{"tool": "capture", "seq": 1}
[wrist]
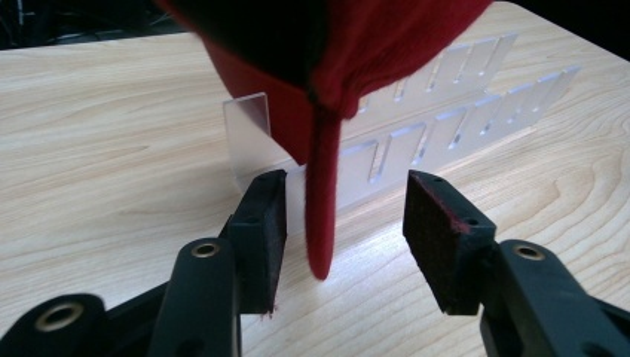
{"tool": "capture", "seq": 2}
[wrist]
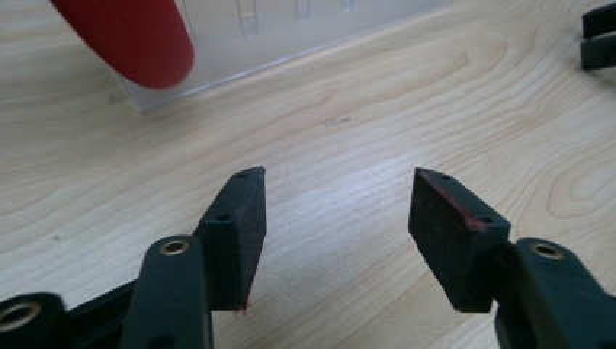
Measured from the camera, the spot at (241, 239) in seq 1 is 7.4cm away.
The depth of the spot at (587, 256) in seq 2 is 20.1cm.
